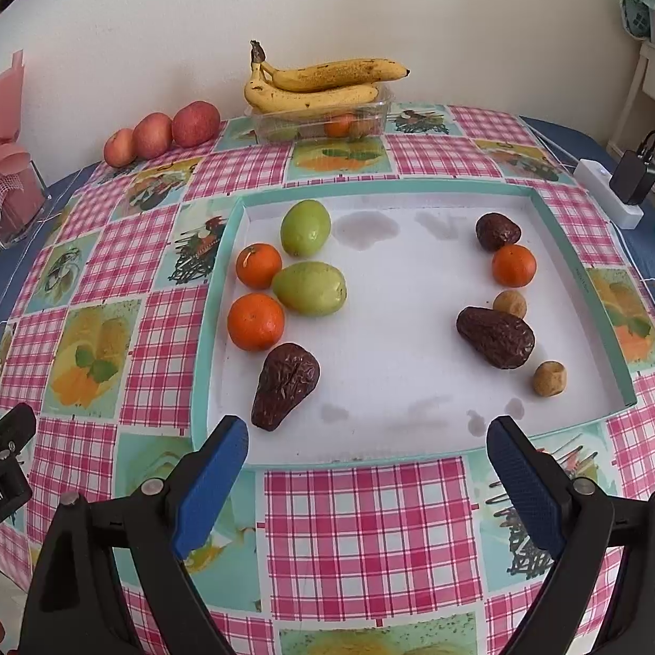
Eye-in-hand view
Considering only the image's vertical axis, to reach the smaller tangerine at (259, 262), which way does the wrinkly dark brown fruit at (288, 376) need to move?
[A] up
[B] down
A
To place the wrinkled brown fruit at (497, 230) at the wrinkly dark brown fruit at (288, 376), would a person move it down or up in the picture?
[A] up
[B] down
B
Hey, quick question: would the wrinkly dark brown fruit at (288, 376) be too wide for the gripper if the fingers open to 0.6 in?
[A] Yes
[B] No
A
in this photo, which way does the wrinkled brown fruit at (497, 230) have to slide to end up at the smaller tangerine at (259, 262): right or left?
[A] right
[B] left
B
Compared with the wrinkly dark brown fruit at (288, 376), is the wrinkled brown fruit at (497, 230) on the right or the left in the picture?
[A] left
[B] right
B
